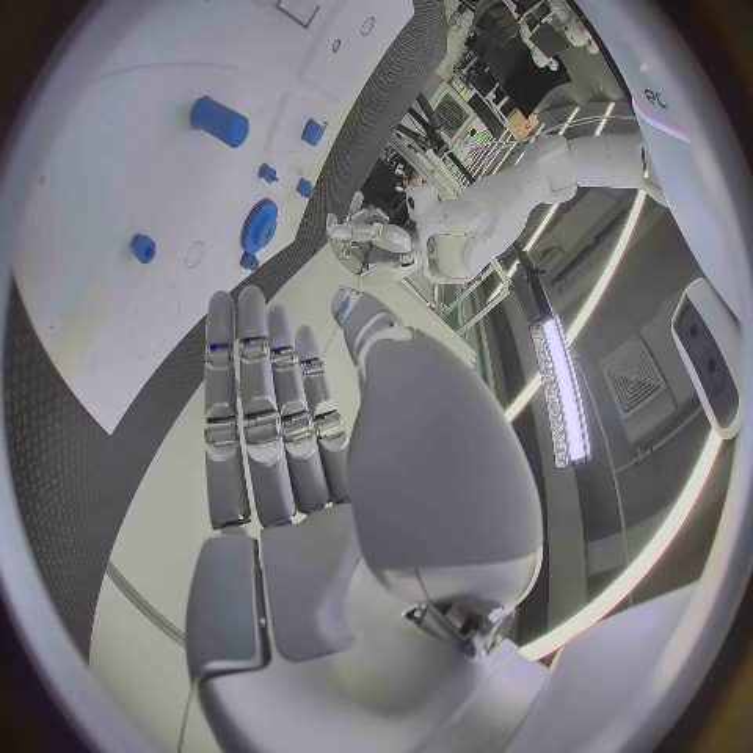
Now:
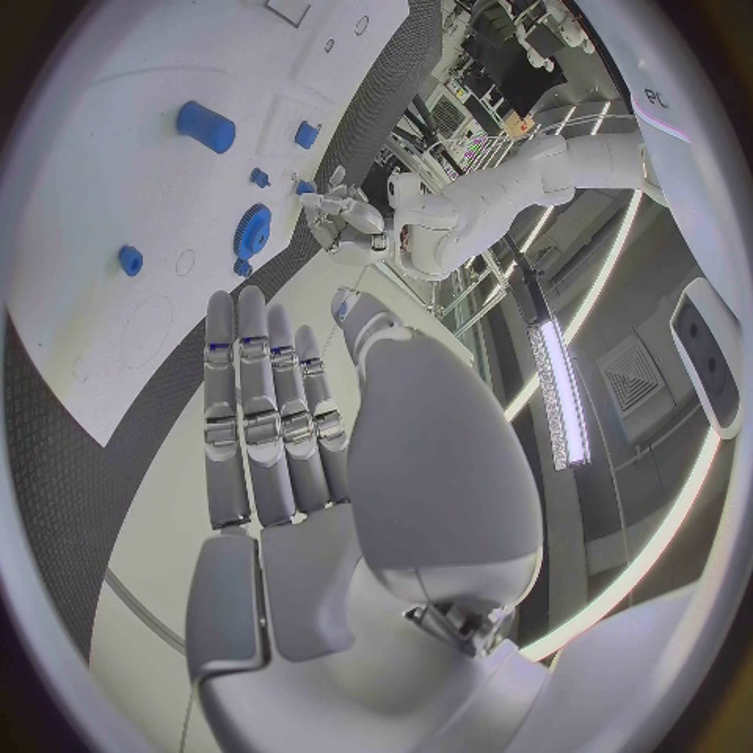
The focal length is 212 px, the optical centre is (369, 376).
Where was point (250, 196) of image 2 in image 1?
[258, 191]
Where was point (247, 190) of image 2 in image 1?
[255, 185]
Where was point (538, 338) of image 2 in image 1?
[540, 335]
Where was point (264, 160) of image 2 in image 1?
[272, 156]
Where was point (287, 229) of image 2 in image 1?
[293, 225]
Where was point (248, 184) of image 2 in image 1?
[256, 179]
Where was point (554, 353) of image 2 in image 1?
[556, 351]
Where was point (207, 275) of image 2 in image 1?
[215, 267]
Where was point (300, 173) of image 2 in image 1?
[306, 169]
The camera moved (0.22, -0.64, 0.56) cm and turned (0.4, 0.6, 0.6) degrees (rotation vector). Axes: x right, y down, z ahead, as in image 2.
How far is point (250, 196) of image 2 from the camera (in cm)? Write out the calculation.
Same point in image 1: (258, 191)
Lens distortion: too large to triangulate
Depth by eye ≈ 18.5 cm
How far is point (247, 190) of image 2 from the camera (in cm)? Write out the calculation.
Same point in image 1: (255, 185)
Lens distortion: too large to triangulate
Depth by eye ≈ 17.3 cm
